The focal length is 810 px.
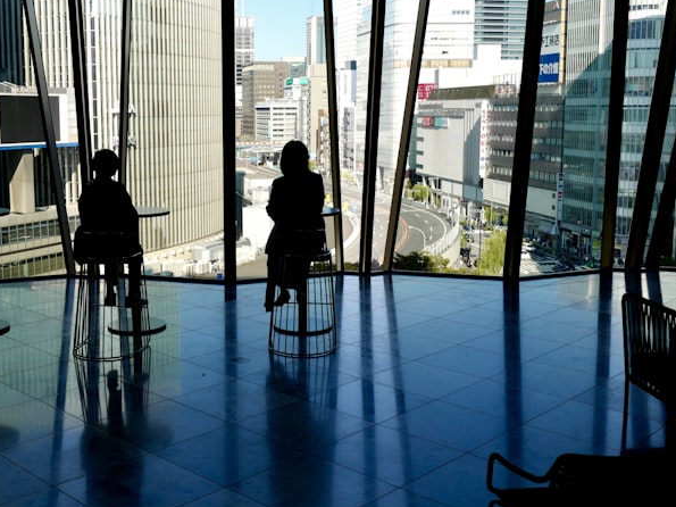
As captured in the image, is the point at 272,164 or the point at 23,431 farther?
the point at 272,164

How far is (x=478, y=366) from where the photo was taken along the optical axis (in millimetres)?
6145

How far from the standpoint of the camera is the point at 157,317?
24.4 feet

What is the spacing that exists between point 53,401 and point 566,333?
4272 mm

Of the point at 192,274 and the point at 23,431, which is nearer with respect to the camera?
the point at 23,431

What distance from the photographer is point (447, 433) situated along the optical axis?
15.7 feet

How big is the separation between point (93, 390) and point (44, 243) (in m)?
4.36

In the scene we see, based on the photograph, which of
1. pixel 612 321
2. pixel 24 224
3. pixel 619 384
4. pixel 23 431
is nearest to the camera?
pixel 23 431

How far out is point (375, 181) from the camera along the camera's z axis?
9.27m

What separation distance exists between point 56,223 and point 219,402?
485 centimetres

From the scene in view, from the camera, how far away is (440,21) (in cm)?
855

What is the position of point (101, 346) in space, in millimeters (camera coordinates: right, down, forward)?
(-1925, 758, 6450)

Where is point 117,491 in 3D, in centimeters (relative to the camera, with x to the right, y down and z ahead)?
(-108, 117, 391)

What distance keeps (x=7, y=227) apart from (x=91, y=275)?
10.9 ft

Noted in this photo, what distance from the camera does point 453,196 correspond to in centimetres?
949

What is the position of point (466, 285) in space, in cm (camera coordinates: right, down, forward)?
(140, 35, 909)

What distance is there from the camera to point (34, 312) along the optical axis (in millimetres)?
7573

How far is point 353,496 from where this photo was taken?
3973 mm

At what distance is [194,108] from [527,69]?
3.62 metres

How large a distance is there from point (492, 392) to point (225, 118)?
14.0 feet

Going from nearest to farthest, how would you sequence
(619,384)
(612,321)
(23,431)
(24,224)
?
(23,431) → (619,384) → (612,321) → (24,224)

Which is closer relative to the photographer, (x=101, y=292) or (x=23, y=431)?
(x=23, y=431)

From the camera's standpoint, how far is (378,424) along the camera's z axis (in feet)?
16.2
